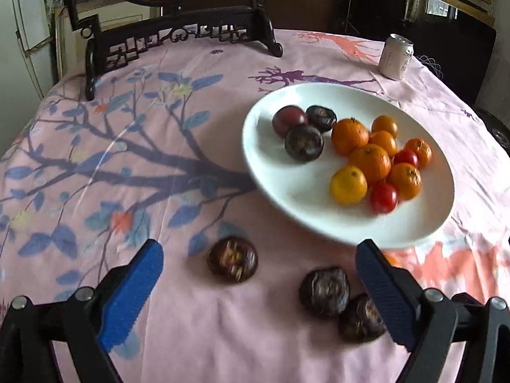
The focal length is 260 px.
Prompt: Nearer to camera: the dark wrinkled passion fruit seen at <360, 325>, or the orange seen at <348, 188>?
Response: the dark wrinkled passion fruit

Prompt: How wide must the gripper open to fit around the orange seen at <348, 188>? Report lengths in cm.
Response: ~3.5 cm

